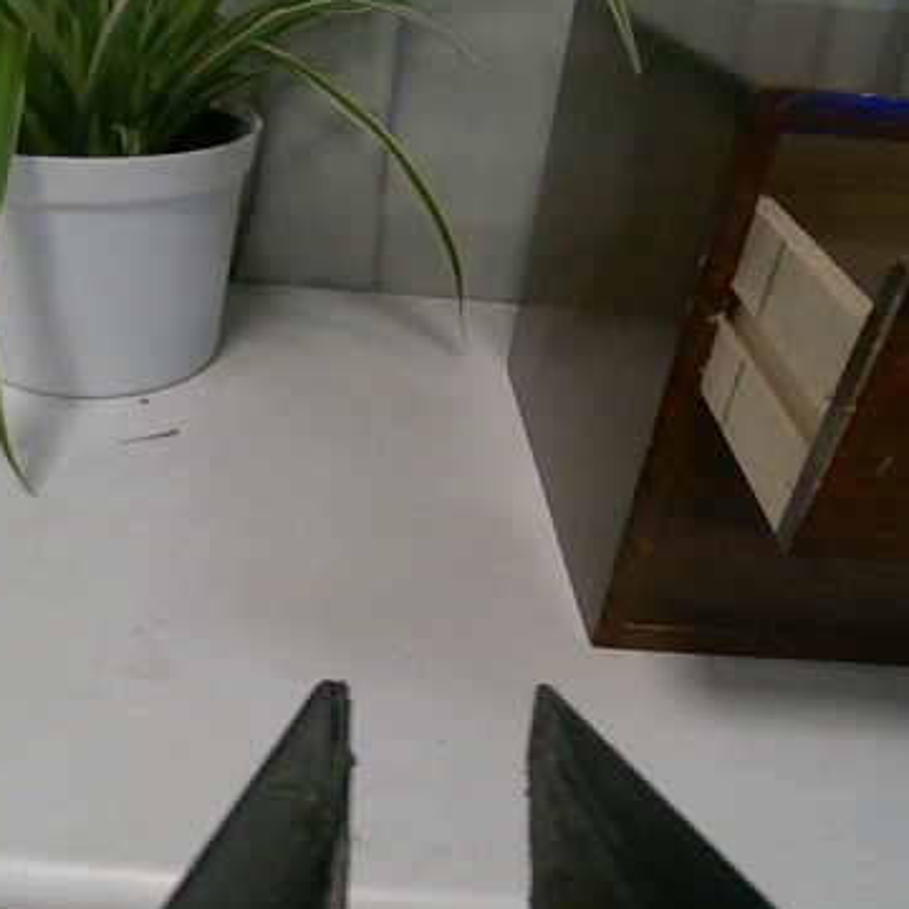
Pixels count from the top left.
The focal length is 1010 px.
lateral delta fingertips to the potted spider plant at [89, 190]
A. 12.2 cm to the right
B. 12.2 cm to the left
B
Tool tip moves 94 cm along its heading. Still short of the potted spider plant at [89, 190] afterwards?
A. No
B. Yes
A
